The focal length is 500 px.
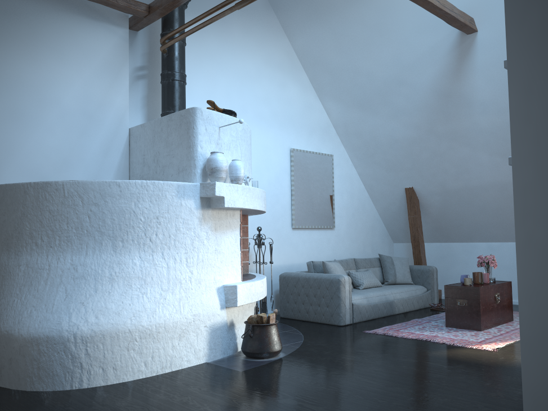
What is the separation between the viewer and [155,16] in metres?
5.39

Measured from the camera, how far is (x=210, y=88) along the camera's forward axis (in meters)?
6.48

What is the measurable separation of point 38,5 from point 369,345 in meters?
4.63

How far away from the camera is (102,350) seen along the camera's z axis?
12.3 ft

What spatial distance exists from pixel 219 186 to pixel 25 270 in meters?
1.74

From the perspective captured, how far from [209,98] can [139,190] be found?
2.56 metres

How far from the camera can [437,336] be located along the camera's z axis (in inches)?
208

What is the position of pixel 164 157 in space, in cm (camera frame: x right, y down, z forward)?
(-107, -47, 491)

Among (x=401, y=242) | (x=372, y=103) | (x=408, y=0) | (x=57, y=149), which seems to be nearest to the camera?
(x=57, y=149)

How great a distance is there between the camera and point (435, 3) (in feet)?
17.2

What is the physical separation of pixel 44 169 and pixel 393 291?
4.71 meters

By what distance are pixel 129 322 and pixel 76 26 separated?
123 inches

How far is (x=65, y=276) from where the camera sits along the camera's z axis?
157 inches

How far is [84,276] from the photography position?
13.1 feet

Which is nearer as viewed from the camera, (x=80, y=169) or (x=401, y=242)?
(x=80, y=169)

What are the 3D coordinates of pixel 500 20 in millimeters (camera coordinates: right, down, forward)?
(2598, -2122, 5740)

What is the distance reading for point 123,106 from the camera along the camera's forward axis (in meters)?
5.41

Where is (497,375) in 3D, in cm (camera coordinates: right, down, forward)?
(171, 130, 381)

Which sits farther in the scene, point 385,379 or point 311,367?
point 311,367

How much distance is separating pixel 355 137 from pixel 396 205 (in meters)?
1.43

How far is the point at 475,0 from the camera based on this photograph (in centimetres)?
575

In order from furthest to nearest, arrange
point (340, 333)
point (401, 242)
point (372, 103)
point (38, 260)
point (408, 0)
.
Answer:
point (401, 242) > point (372, 103) > point (408, 0) > point (340, 333) > point (38, 260)

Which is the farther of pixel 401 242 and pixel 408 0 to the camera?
pixel 401 242
